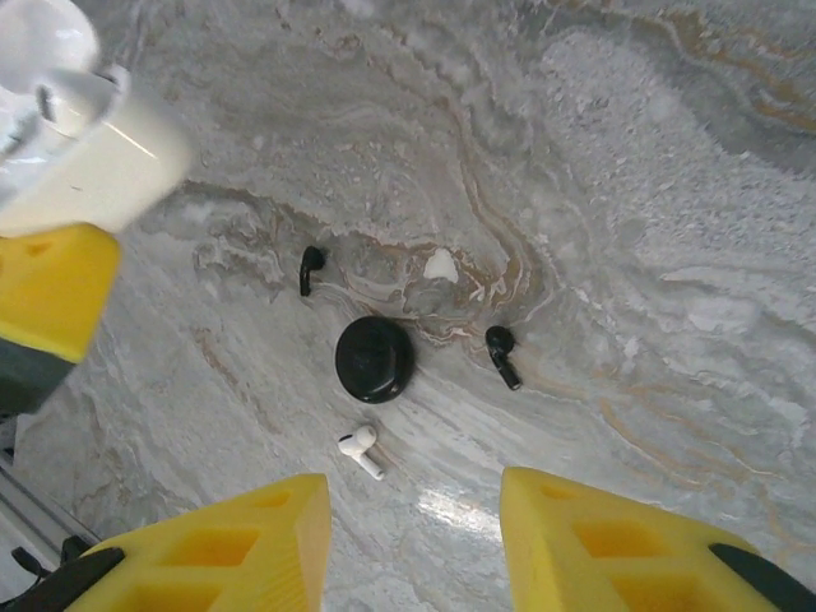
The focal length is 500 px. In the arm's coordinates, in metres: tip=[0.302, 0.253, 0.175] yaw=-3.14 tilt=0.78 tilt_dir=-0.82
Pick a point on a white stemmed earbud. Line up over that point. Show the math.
White stemmed earbud: pixel (360, 449)
Where the gripper would land: (607, 410)
Gap right in the image ≈ -0.135 m
Gap up in the image ≈ -0.027 m
Image right, in the arm's axes = (cos(yaw), sin(yaw)) = (cos(-3.14), sin(-3.14)) = (-1.000, -0.002)
Image up, in the arm's axes = (-sin(yaw), cos(yaw)) = (0.002, -1.000)
Move = gap right × image right + gap up × image up = -0.135 × (-1.000, -0.002) + (-0.027) × (0.002, -1.000) = (0.135, 0.027) m
New position = tip + move = (0.302, 0.253) + (0.135, 0.027) = (0.437, 0.280) m
Distance to move = √(0.135² + 0.027²) = 0.138 m
Lined up already (within 0.02 m)? 0.138 ≥ 0.02, so no
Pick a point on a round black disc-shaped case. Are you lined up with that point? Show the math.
Round black disc-shaped case: pixel (372, 361)
Where the gripper would land: (607, 410)
Gap right in the image ≈ -0.117 m
Gap up in the image ≈ 0.023 m
Image right, in the arm's axes = (cos(yaw), sin(yaw)) = (cos(-3.14), sin(-3.14)) = (-1.000, -0.002)
Image up, in the arm's axes = (-sin(yaw), cos(yaw)) = (0.002, -1.000)
Move = gap right × image right + gap up × image up = -0.117 × (-1.000, -0.002) + 0.023 × (0.002, -1.000) = (0.117, -0.023) m
New position = tip + move = (0.302, 0.253) + (0.117, -0.023) = (0.419, 0.230) m
Distance to move = √(0.117² + (-0.023)²) = 0.119 m
Lined up (within 0.02 m)? 0.119 ≥ 0.02, so no
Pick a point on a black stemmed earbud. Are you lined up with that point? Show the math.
Black stemmed earbud: pixel (309, 268)
Where the gripper would land: (607, 410)
Gap right in the image ≈ -0.172 m
Gap up in the image ≈ 0.082 m
Image right, in the arm's axes = (cos(yaw), sin(yaw)) = (cos(-3.14), sin(-3.14)) = (-1.000, -0.002)
Image up, in the arm's axes = (-sin(yaw), cos(yaw)) = (0.002, -1.000)
Move = gap right × image right + gap up × image up = -0.172 × (-1.000, -0.002) + 0.082 × (0.002, -1.000) = (0.172, -0.082) m
New position = tip + move = (0.302, 0.253) + (0.172, -0.082) = (0.474, 0.171) m
Distance to move = √(0.172² + (-0.082)²) = 0.191 m
Lined up (within 0.02 m)? 0.191 ≥ 0.02, so no
